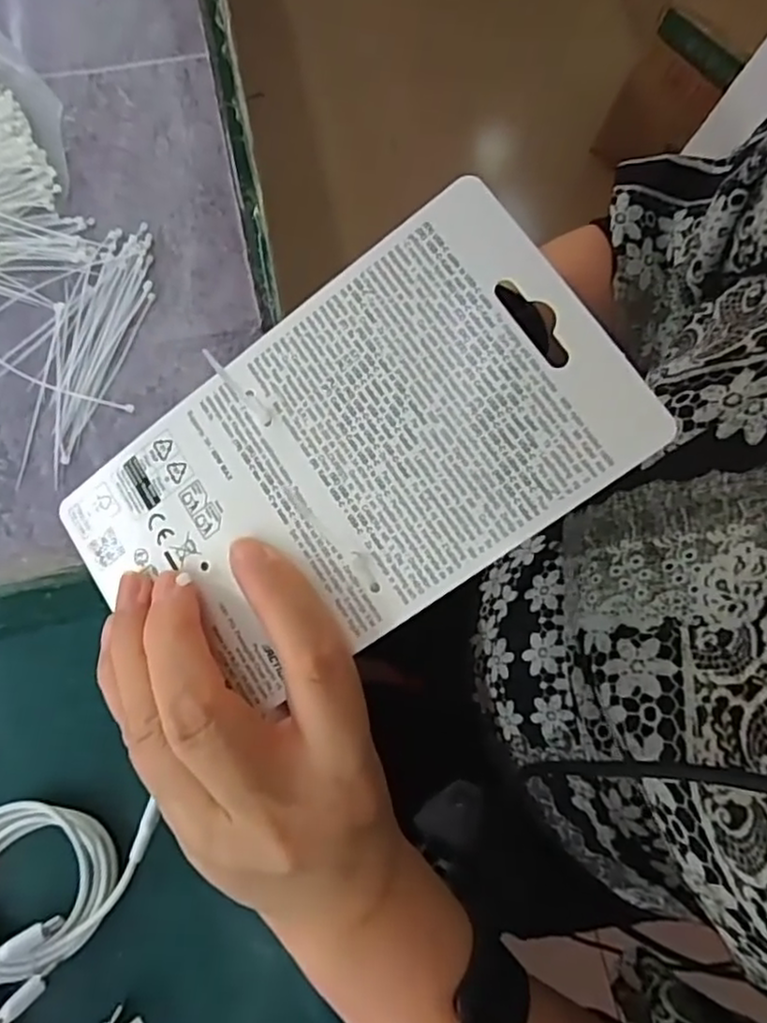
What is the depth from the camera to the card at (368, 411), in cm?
21.1
